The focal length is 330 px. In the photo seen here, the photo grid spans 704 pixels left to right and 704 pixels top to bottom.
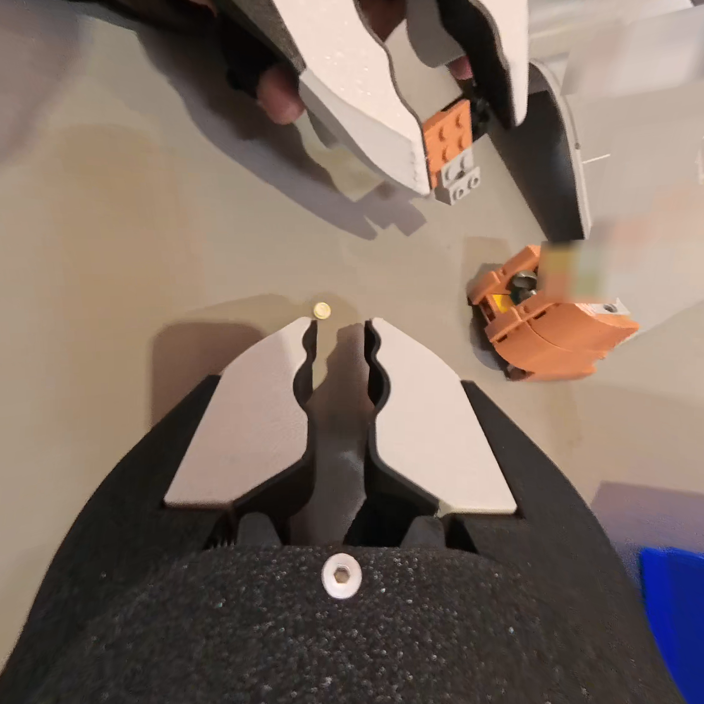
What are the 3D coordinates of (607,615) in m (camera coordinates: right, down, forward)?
(0.038, 0.040, 0.052)

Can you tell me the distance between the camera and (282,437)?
0.252 ft

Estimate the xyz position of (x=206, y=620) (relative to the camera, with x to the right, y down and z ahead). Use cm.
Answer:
(-2.0, 3.6, 4.5)

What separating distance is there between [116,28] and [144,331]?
0.543ft

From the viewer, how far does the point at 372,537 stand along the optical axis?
14.2cm

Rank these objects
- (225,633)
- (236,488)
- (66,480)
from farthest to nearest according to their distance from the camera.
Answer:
1. (66,480)
2. (236,488)
3. (225,633)

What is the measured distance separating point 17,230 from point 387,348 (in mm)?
165

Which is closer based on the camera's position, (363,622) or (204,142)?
(363,622)

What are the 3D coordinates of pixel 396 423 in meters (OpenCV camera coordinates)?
(0.011, 0.018, 0.082)

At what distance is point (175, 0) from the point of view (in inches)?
6.18

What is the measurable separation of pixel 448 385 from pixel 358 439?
0.067m

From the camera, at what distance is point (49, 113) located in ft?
0.491

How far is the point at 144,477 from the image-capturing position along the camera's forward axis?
0.067 meters

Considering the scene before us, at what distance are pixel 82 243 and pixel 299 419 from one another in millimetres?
137

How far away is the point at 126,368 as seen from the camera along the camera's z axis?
135mm

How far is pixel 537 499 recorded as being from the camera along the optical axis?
67 millimetres

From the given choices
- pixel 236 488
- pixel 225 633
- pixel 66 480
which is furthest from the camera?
pixel 66 480

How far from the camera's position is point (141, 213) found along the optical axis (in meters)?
0.150

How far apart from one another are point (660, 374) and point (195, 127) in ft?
0.932

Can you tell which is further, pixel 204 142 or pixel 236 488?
pixel 204 142

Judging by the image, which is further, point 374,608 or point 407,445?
point 407,445

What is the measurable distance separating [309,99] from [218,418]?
4.09 inches

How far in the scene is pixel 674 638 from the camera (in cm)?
13.7
